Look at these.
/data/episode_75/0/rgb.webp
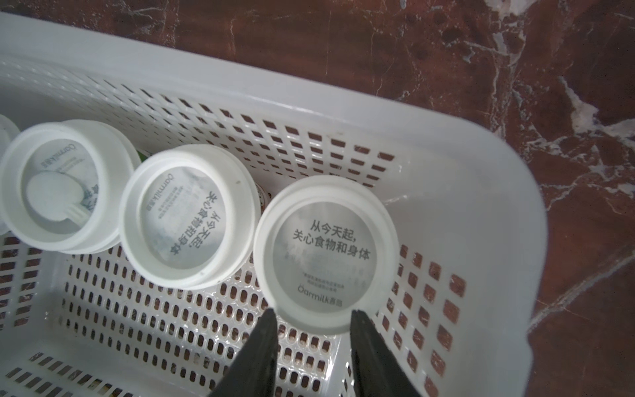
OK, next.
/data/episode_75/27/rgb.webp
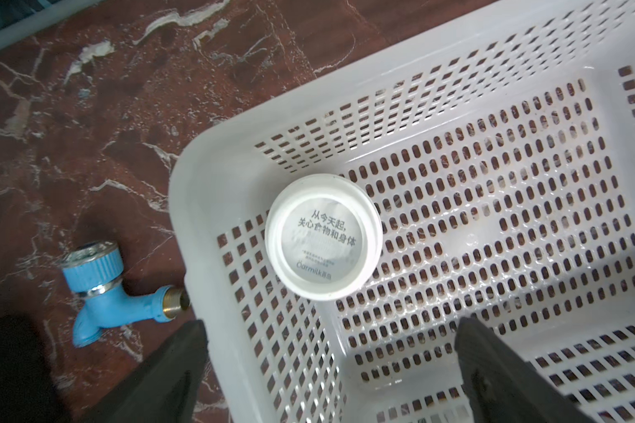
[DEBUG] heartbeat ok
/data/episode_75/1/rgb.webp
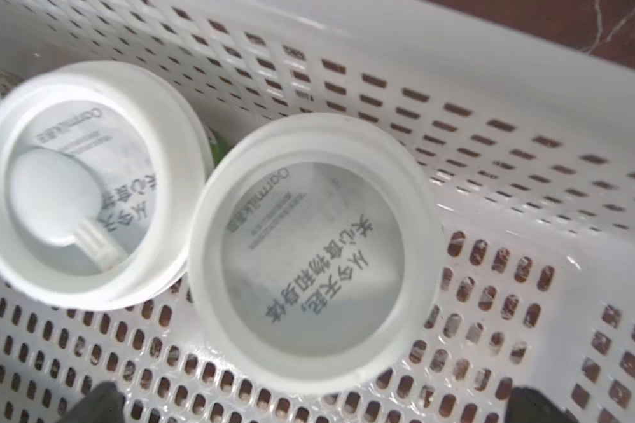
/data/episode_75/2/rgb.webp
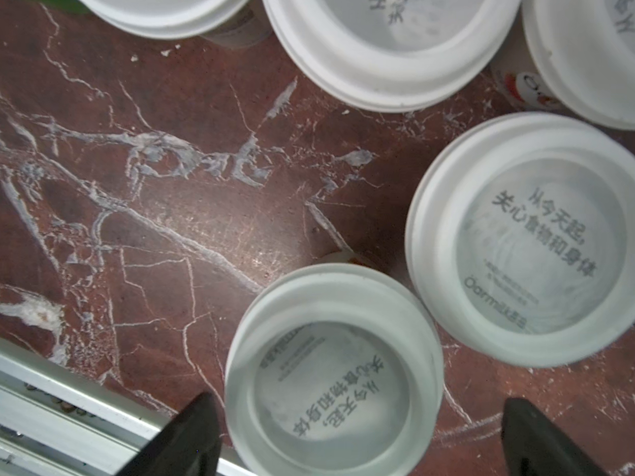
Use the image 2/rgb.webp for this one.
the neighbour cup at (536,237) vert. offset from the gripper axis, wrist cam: Up 3.7 centimetres.
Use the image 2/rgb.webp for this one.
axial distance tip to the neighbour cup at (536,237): 2.9 centimetres.
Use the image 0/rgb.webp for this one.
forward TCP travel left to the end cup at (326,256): 2.1 centimetres.
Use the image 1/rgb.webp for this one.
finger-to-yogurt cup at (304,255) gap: 3.8 centimetres.
